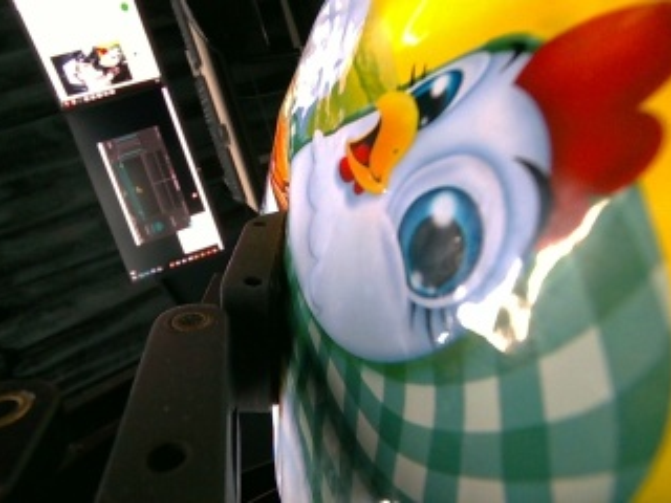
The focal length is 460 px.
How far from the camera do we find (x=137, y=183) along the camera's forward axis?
64.78 inches

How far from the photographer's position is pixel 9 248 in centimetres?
194.1

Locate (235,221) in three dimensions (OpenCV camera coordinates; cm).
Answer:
(-41.1, -12.5, 187.2)

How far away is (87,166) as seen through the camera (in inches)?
62.83

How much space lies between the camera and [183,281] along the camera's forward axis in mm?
1790

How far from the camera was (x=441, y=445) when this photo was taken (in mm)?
62

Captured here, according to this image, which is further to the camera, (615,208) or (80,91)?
(80,91)

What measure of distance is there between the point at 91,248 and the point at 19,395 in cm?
224.6

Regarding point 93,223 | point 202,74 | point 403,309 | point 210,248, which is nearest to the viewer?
point 403,309

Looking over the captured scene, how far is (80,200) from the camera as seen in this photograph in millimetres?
2007

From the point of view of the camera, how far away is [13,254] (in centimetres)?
194.8

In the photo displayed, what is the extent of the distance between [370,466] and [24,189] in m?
2.317

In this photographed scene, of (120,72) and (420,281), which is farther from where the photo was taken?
(120,72)

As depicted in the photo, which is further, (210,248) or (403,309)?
(210,248)

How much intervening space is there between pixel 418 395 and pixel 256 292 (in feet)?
0.144

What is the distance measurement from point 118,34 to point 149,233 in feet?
2.285

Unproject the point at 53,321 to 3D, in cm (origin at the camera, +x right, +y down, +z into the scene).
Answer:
(-128.0, 31.8, 203.3)

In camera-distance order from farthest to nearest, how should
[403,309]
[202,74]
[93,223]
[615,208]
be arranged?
[93,223]
[202,74]
[403,309]
[615,208]

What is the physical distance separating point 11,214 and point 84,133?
67.4cm

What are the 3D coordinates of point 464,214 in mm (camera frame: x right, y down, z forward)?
(17, -5, 60)

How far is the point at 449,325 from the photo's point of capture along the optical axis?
0.203 feet

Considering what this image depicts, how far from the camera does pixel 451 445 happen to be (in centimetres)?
6.1

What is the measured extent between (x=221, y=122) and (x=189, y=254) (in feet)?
1.889
